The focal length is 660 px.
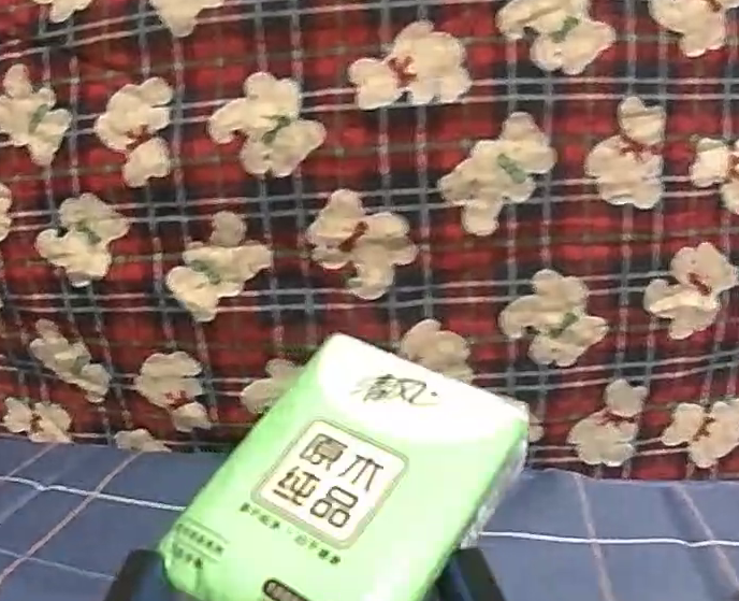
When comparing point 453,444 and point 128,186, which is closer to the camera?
point 453,444

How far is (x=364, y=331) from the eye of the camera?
465 mm

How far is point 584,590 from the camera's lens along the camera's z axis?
13.37 inches

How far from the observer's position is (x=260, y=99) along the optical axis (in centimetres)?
42.9

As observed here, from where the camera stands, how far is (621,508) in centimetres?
43.2

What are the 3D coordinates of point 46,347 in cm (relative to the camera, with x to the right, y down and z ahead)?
(-26.7, 3.4, 49.9)

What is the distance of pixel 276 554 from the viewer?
0.345ft

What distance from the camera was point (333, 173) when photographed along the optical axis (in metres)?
0.436

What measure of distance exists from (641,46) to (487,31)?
4.27 inches

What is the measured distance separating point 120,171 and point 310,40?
0.536ft

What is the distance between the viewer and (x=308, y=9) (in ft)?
1.360

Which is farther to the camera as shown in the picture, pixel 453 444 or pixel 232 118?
pixel 232 118

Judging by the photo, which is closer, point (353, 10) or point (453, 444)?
point (453, 444)

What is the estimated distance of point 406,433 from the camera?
123 mm

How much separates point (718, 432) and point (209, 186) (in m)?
0.438

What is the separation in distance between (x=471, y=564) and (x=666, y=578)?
1.032 feet

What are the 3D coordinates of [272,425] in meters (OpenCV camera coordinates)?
(-0.019, 0.024, 0.127)
